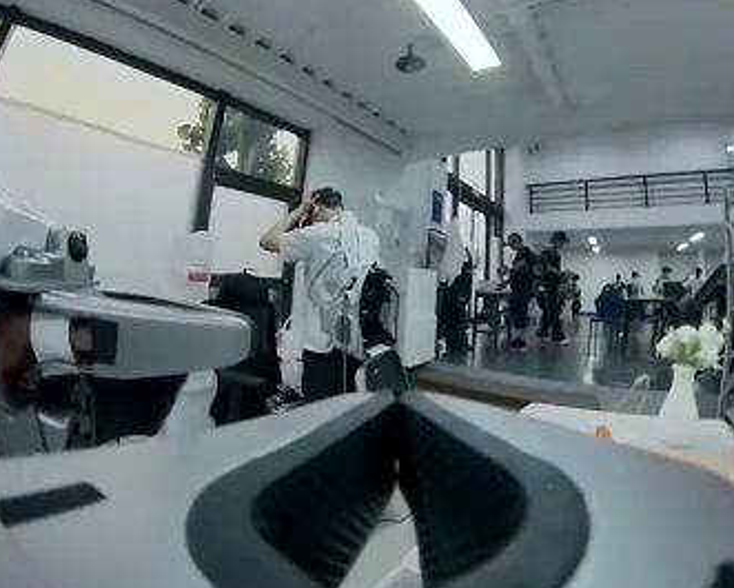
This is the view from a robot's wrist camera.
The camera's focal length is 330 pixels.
How far back from the lens is point <151, 94>, in m? Return JSON.
=> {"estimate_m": 1.98}
So how far away from us is point <320, 58> in this picture, in m? Return JSON.
=> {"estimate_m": 2.25}
What's the z-distance of point <712, 151> from the camera, in m? Return JSON.
=> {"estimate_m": 2.72}
Check whether point <147, 151> lies at a greater depth than point <653, 373>. Return JSON.
=> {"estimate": false}
How far apart, point to point, are point <147, 151> and point <542, 74>, in m? Return JSON.
=> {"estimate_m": 3.01}
